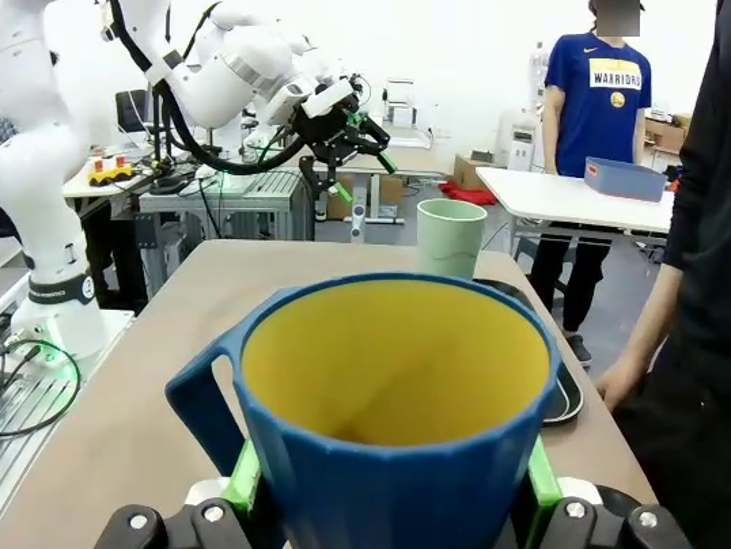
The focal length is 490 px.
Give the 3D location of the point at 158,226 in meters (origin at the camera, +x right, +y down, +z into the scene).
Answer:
(-0.810, -0.193, 1.798)

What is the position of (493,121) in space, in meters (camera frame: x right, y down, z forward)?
(1.265, -1.539, 4.630)

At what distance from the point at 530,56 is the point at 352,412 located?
16.683 ft

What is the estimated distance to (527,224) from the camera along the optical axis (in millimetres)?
1513

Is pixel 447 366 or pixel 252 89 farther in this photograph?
pixel 252 89

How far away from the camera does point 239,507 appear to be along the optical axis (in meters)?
0.10

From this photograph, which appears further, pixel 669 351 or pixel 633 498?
pixel 669 351

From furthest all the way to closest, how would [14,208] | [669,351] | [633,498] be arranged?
[14,208] > [669,351] > [633,498]

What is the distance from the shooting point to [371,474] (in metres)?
0.08

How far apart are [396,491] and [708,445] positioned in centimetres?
46.0

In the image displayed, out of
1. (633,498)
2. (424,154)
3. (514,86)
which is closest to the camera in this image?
(633,498)

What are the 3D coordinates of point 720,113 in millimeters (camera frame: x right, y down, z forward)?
(376, -179, 407)

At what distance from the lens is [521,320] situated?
117 millimetres

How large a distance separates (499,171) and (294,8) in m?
2.92

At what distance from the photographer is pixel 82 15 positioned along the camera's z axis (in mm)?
3111

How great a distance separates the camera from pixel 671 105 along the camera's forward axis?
3653mm

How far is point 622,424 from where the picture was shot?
53.9 cm

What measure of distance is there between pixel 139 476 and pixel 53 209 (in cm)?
47.4

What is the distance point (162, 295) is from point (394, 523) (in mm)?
696

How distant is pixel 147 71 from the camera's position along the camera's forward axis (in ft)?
2.19

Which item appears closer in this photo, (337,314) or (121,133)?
(337,314)

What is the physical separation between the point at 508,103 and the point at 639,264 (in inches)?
84.66

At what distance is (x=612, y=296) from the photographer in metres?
2.81
